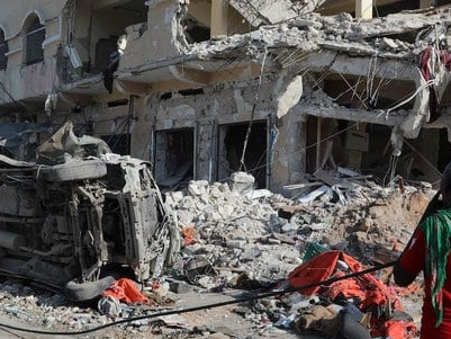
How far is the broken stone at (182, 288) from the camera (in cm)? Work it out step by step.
Opposite edges: (169, 287), (192, 288)
Physical size ≈ 29.2 cm
Size in pixels = √((192 - 169)² + (288 - 287)²) = 23 px
Focal length ≈ 610 px
Depth = focal length · physical size / size in pixels = 610 · 29.2 / 23 = 774.4 cm
